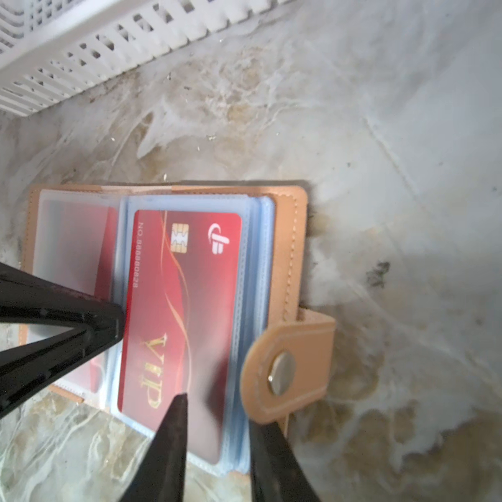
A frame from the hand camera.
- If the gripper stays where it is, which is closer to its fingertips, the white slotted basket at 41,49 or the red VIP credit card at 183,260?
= red VIP credit card
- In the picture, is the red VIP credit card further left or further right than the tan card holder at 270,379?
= left
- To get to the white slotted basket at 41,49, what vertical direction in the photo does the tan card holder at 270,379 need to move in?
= up
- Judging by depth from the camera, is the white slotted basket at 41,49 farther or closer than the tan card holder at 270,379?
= farther
